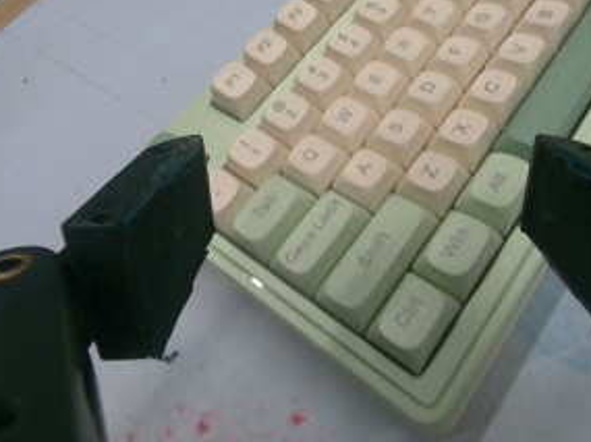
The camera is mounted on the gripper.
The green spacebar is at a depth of 0.14m.
